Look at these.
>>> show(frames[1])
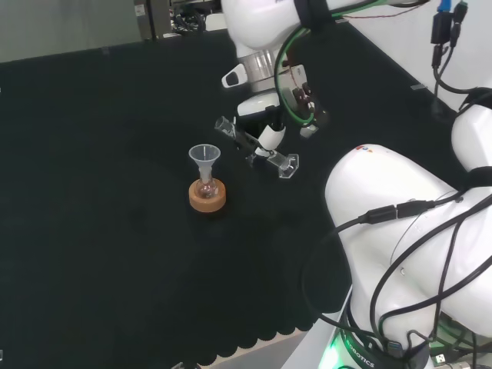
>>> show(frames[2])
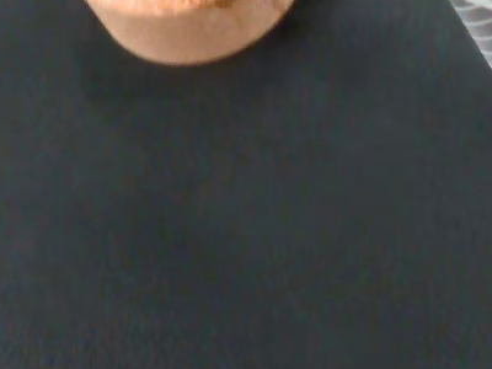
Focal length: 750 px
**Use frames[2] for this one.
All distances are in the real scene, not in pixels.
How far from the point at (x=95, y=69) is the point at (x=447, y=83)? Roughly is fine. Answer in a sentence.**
The estimated distance from the point at (x=95, y=69) to the point at (x=447, y=83) is 12cm.

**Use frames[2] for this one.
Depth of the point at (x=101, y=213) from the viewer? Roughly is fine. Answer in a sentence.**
The depth of the point at (x=101, y=213) is 25cm.

